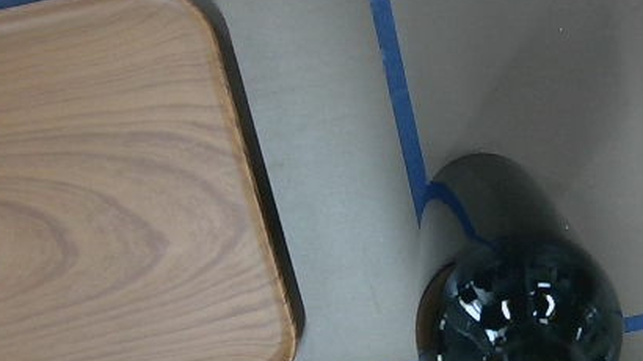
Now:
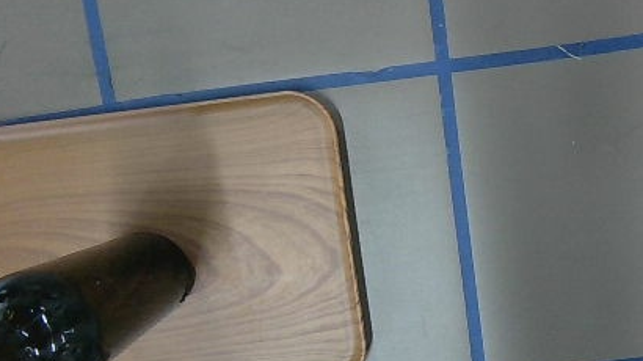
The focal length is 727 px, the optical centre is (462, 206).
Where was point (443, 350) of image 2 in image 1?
[403, 325]
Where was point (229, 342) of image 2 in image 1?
[112, 341]
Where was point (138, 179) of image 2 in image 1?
out of view
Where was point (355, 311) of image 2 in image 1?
[276, 286]
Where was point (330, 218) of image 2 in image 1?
[225, 164]
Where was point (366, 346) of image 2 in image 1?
[297, 329]
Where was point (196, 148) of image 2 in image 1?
[17, 78]
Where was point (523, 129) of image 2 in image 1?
[487, 15]
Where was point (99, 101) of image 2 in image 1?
out of view
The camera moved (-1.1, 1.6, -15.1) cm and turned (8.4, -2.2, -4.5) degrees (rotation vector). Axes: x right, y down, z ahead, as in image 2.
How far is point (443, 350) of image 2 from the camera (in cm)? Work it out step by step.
Same point in image 1: (403, 325)
Lens distortion: small
Without the rotation = (403, 325) rotated by (-8.4, 2.2, 4.5) degrees = (416, 433)
Shift in y = 433 - 350 = 83 px
Pixels from centre = 433 - 206 = 227 px
Depth = (focal length * move down - pixels from centre * move ahead) / shift = (727 * 1.6 - 227 * (-15.1)) / 83 = (1163.2 - (-3427.7)) / 83 = 4590.9 / 83 = 55.3 cm
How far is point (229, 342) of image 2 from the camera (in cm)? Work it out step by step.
Same point in image 1: (112, 341)
Lens distortion: small
Without the rotation = (112, 341) rotated by (-8.4, 2.2, 4.5) degrees = (120, 424)
Shift in x = 120 - 229 = -109 px
Pixels from centre = 120 - 462 = -342 px
Depth = (focal length * move right - pixels from centre * move ahead) / shift = (727 * (-1.1) - (-342) * (-15.1)) / (-109) = (-799.7 - 5164.2) / (-109) = -5963.9 / (-109) = 54.7 cm
